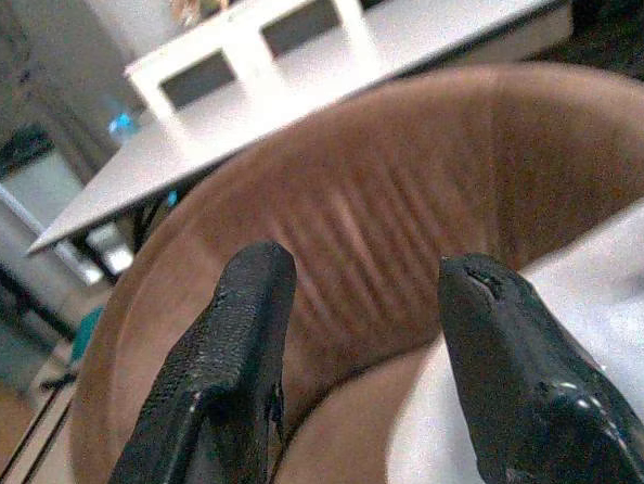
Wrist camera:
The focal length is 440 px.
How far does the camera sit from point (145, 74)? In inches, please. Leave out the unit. 49.8
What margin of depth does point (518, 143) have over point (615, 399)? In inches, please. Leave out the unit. 18.5
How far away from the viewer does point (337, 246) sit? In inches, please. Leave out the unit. 24.7
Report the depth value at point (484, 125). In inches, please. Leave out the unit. 21.9
